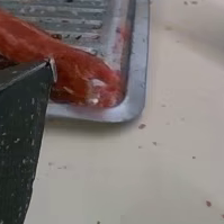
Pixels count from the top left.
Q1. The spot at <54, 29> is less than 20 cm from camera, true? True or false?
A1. false

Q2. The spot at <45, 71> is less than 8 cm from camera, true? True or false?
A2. false

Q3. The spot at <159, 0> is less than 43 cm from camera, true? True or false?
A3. true

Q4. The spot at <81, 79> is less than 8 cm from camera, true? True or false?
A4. false

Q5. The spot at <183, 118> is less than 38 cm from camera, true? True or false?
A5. true

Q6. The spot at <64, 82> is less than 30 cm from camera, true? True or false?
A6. true

